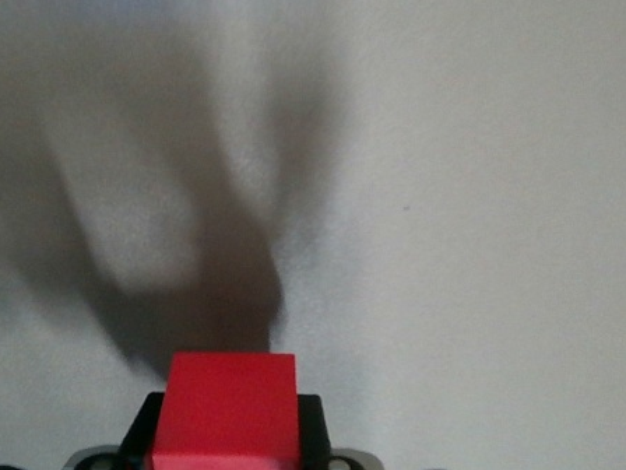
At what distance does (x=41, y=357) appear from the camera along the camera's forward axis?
15.7 cm

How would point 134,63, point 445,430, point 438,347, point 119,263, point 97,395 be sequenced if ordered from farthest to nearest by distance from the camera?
point 445,430 → point 438,347 → point 97,395 → point 119,263 → point 134,63

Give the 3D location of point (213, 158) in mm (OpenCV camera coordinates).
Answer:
(-26, -20, 139)

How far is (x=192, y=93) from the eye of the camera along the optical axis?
12.9 cm

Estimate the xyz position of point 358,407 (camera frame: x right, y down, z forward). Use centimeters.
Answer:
(1.7, 6.4, 20.3)

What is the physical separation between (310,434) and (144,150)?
0.082 m

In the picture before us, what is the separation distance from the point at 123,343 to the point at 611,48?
0.161 meters

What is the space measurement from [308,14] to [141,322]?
0.098 metres

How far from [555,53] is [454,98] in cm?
2.9

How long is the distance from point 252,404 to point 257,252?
0.045 metres

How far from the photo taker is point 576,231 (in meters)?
0.183

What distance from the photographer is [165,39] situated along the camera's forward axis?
0.122m

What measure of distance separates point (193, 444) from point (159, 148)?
0.072 metres

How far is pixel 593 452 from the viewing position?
10.10 inches

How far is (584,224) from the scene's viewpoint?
7.20 inches

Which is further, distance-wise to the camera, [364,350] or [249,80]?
[364,350]

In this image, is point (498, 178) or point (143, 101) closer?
point (143, 101)

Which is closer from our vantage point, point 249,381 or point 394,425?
point 249,381

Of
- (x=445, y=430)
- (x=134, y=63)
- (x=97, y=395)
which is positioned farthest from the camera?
(x=445, y=430)

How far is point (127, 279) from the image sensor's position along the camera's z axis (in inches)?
5.94

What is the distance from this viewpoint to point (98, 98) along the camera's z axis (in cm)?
12.4

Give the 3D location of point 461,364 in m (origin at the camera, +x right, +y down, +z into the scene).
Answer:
(0.054, 0.048, 0.203)

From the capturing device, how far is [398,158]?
0.503 ft
